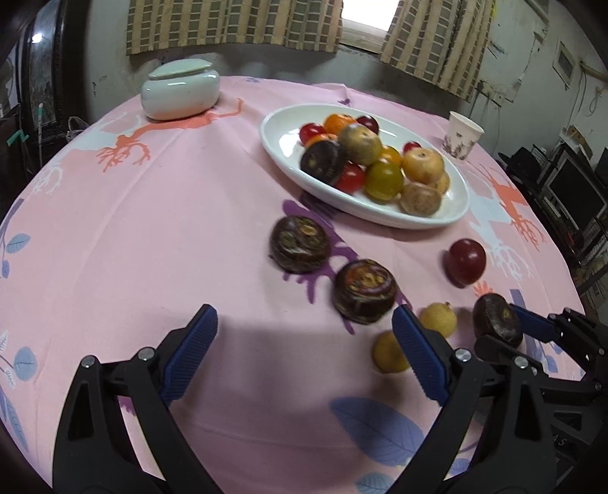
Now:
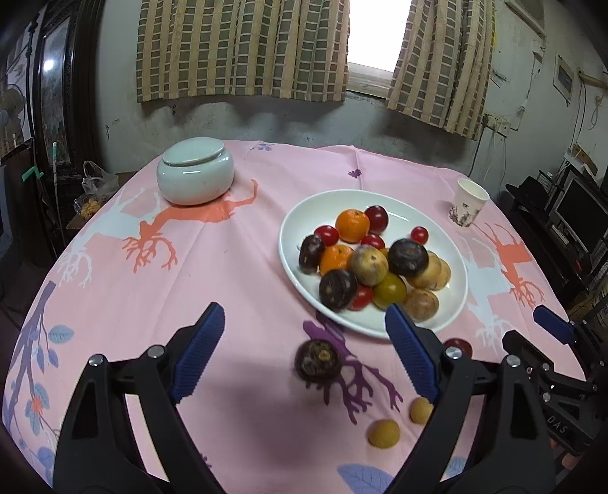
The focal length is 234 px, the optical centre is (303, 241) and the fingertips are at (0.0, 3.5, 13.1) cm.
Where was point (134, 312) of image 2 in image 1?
[96, 205]
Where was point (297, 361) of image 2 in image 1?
[273, 238]
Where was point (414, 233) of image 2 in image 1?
[407, 147]
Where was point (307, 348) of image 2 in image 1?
[286, 221]
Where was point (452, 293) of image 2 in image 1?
[453, 201]
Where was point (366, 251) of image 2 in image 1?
[357, 128]
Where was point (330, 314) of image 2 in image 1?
[315, 186]
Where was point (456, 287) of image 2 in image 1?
[456, 197]
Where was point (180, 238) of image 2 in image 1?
[157, 141]
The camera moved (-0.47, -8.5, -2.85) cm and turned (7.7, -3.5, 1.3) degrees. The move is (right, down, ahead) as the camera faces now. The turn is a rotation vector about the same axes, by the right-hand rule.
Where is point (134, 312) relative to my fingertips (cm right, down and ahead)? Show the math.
Same point in image 1: (96, 205)
Lens distortion: too large to triangulate
Estimated depth ≈ 19.7 cm
Right of the camera ≈ -18.5 cm
Down from the camera ≈ 7.8 cm
Offset = (right, down, depth) - fingertips = (-18.5, 7.8, 19.7) - (0.0, 3.5, 13.1) = (-18.5, 4.3, 6.6) cm
Would the fingertips close on that exact spot? no
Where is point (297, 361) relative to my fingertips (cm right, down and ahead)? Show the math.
Same point in image 1: (273, 238)
Lens distortion: too large to triangulate
Estimated depth ≈ 18.0 cm
Right of the camera ≈ -0.6 cm
Down from the camera ≈ 10.2 cm
Offset = (right, down, depth) - fingertips = (-0.6, 10.2, 18.0) - (0.0, 3.5, 13.1) = (-0.6, 6.7, 4.9) cm
Would the fingertips close on that exact spot? no
